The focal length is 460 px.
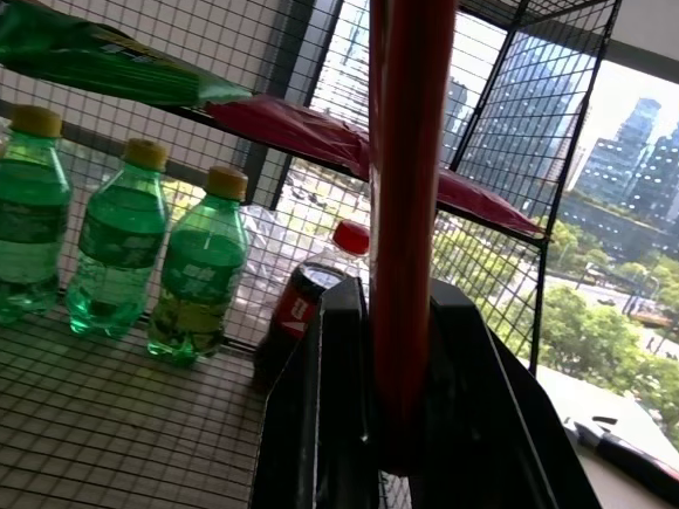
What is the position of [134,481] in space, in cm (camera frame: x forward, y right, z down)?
(26.6, -11.9, 13.2)

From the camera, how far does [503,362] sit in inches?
2.68

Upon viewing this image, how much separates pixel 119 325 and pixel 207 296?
8.2 cm

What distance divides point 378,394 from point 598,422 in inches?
25.48

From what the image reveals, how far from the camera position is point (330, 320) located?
7.1 centimetres

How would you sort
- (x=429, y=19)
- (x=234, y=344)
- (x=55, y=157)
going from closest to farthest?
1. (x=429, y=19)
2. (x=55, y=157)
3. (x=234, y=344)

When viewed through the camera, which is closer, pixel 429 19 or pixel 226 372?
pixel 429 19

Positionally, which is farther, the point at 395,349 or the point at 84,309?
the point at 84,309

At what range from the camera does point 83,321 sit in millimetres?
364

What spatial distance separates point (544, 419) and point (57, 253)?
1.234ft

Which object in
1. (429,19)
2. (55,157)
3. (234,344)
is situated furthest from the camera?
(234,344)

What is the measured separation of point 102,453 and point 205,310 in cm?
12.2

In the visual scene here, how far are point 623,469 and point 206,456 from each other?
47.1cm

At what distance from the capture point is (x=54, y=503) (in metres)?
0.237

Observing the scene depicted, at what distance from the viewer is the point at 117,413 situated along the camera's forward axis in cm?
30.9

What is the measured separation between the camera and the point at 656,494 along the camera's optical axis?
1.638 ft

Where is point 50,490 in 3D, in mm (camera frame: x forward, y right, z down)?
(243, -154, 126)

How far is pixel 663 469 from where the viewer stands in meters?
0.496

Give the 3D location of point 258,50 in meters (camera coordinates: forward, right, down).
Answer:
(0.758, -0.135, -0.339)

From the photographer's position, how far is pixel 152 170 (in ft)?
1.132

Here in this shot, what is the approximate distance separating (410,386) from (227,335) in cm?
40.5

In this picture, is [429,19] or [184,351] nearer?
[429,19]

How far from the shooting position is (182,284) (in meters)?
0.353
